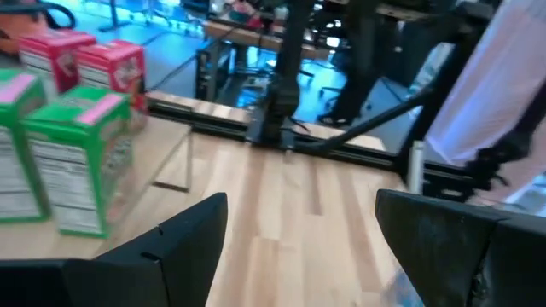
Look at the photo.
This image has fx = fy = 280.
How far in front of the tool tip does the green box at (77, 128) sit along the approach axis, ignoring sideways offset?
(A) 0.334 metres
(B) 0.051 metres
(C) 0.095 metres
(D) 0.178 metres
C
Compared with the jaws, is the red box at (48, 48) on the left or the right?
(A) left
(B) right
A
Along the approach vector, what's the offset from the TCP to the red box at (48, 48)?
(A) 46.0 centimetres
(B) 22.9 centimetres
B
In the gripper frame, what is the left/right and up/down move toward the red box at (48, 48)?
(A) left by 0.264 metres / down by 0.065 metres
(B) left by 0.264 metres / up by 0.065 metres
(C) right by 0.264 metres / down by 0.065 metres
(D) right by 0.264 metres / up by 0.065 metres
B
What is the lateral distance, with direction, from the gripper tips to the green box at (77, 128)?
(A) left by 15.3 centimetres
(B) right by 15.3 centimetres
A
